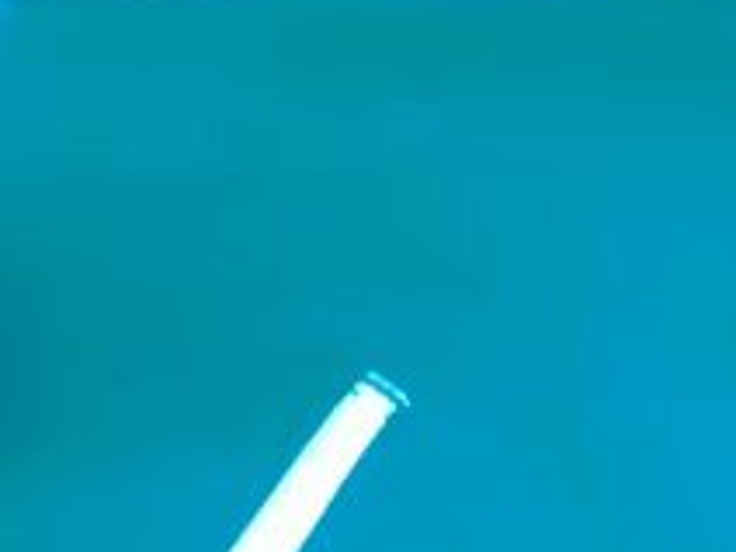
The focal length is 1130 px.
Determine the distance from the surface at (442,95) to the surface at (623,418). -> ~13.2 cm.
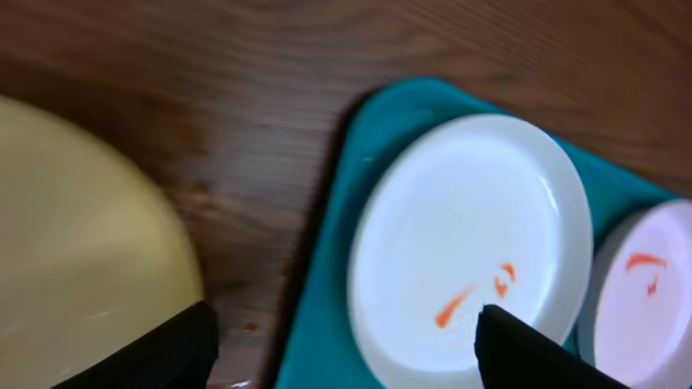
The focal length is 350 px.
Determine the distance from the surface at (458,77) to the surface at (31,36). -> ~21.7 cm.
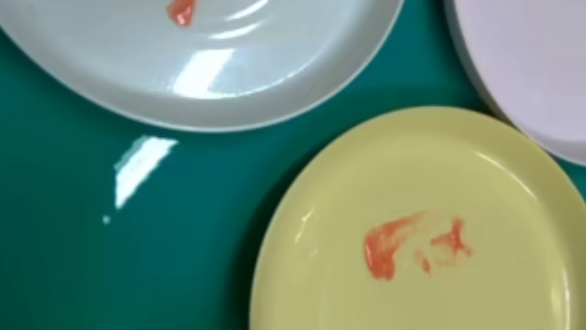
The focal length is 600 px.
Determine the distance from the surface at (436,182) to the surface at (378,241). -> ~4.1 cm.
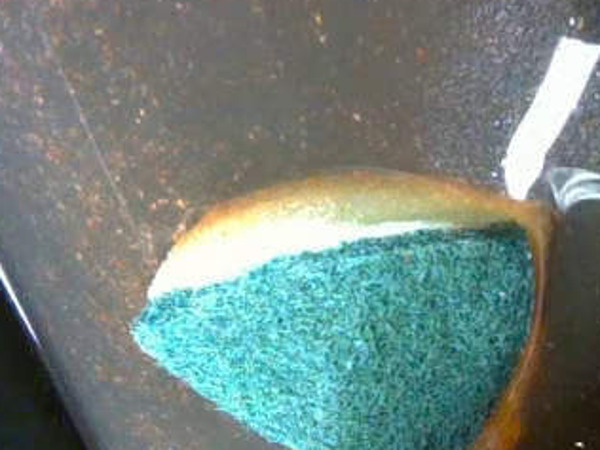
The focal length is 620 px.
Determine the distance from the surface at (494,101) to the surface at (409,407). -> ~3.7 cm.
